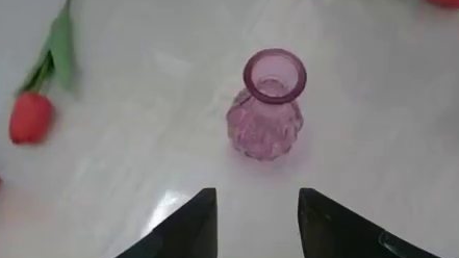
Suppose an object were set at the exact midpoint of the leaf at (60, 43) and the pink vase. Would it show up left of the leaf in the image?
no
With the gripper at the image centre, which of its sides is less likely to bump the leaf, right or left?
right
